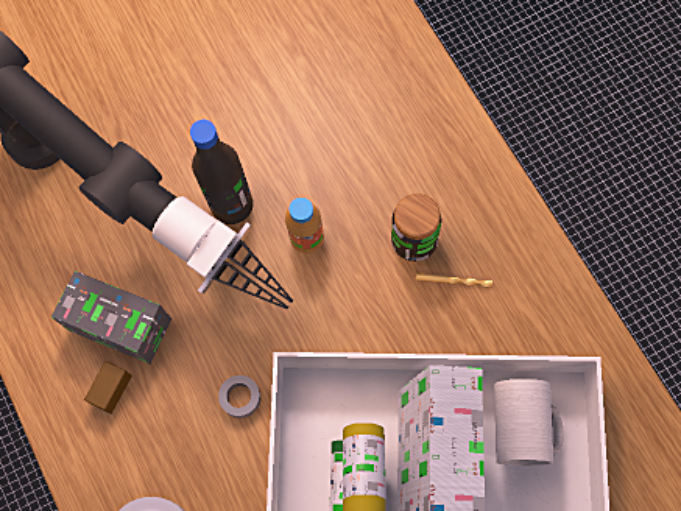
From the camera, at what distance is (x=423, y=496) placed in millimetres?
1046

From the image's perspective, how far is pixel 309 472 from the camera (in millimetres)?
1198

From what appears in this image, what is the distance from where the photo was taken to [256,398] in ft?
3.985

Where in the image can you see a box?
(441, 463)

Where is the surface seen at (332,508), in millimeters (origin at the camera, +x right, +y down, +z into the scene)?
(-9, 306, 1145)

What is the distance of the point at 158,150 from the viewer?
1351mm

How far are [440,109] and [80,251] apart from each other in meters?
0.541

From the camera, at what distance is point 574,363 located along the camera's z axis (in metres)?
1.176

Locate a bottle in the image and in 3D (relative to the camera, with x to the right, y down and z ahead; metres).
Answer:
(220,175), at (-0.147, -0.098, 1.167)

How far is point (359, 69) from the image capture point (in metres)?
1.379

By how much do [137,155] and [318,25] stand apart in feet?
1.340

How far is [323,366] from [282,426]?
0.092 metres

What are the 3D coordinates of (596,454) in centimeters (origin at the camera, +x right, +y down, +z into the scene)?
(31.0, 24.1, 115.2)

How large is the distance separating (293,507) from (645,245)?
49.36 inches

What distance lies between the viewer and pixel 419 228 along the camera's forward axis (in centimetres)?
119.3

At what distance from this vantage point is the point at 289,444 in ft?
3.971
